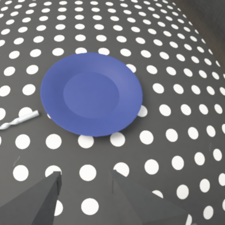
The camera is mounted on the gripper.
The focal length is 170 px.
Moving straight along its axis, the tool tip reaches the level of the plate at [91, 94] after 18 cm.
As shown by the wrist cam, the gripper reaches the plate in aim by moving up.
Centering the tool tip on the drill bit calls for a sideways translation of 12 cm to the left.
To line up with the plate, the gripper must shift right.
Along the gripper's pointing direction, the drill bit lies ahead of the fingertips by 14 cm.
